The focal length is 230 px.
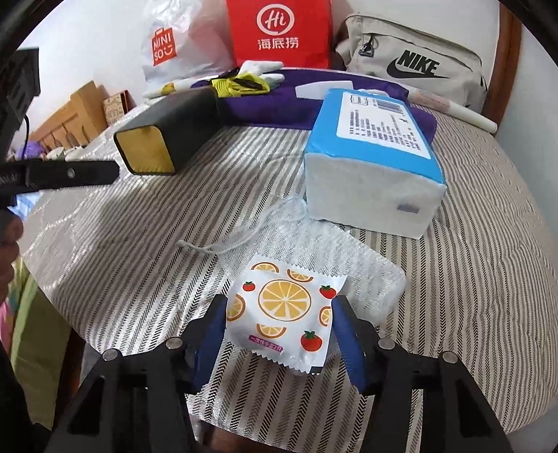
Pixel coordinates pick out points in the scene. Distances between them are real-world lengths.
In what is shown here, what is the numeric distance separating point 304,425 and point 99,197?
0.305 meters

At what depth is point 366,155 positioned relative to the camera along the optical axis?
0.117m

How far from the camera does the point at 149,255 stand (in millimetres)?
157

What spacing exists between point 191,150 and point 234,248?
145 millimetres

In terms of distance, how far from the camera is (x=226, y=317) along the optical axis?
11.3 cm

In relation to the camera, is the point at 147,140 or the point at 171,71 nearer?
the point at 147,140

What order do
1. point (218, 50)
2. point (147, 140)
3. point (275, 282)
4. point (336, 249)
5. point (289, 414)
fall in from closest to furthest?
point (289, 414), point (275, 282), point (336, 249), point (147, 140), point (218, 50)

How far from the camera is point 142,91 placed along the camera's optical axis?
0.658 meters

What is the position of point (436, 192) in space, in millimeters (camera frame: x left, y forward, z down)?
(-93, 111, -22)

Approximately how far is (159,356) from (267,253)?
0.100 m

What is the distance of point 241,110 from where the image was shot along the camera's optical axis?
0.264m

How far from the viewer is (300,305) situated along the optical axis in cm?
11.7

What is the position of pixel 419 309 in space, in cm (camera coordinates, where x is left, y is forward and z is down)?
(-9.0, 11.8, 5.1)

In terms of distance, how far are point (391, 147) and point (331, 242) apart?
0.075m

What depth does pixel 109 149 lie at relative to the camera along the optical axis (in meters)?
0.316

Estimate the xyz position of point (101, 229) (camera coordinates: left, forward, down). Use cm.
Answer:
(18.2, 18.2, 0.0)

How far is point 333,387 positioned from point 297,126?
26.9cm

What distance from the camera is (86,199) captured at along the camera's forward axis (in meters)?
0.219

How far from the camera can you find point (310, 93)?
26.2 centimetres

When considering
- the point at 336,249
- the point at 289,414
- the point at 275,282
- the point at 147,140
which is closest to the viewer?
the point at 289,414

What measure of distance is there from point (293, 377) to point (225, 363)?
0.127 feet

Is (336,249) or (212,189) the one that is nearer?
(336,249)

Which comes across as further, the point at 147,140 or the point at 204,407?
the point at 147,140
